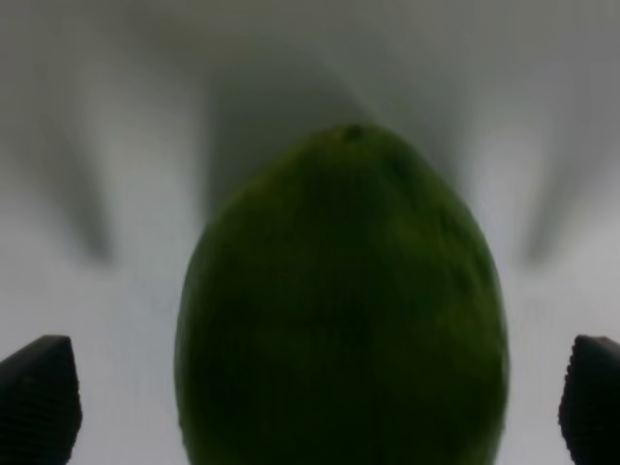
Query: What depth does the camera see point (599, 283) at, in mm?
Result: 123
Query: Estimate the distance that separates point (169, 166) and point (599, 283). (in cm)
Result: 9.0
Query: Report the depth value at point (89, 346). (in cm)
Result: 12.5
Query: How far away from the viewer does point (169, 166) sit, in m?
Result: 0.109
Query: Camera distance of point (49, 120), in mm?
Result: 106
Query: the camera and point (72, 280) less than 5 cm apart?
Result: Nope
